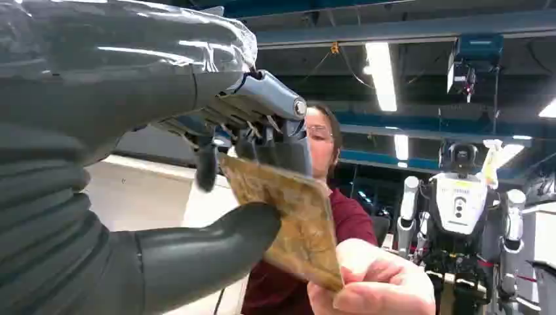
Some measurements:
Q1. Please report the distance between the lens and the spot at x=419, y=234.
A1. around 2.03 m

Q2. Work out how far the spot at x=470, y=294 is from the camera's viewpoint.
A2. around 1.75 m

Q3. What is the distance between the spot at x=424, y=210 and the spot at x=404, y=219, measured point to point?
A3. around 0.17 m

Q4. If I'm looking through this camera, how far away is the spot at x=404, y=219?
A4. around 2.05 m

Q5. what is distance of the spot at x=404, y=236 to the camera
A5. around 2.02 m

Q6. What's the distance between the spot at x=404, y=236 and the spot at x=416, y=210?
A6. around 0.22 m

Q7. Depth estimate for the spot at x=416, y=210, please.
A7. around 2.07 m

